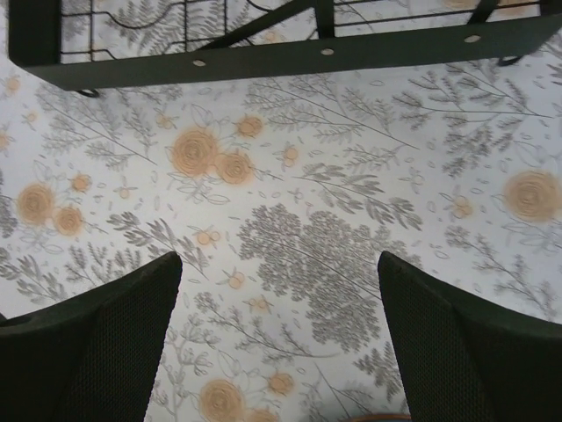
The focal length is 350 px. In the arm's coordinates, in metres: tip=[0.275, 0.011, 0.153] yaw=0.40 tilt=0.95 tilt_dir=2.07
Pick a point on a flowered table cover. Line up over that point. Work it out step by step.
Flowered table cover: at (279, 182)
Going straight down, the gripper lands at: (303, 248)
Offset right in the image ≈ -0.021 m
Offset up in the image ≈ 0.056 m
Image right, in the arm's axes = (cos(yaw), sin(yaw)) = (cos(0.40), sin(0.40)) = (0.921, 0.389)
Image up, in the arm's axes = (-sin(yaw), cos(yaw)) = (-0.389, 0.921)
Move = offset right · image right + offset up · image up = -0.021 · (0.921, 0.389) + 0.056 · (-0.389, 0.921) = (-0.041, 0.043) m
Goal = tip + move = (0.275, 0.011) + (-0.041, 0.043) = (0.234, 0.054) m
Distance to move = √((-0.041)² + 0.043²) = 0.059 m
Already lined up (within 0.02 m)? 0.059 ≥ 0.02, so no
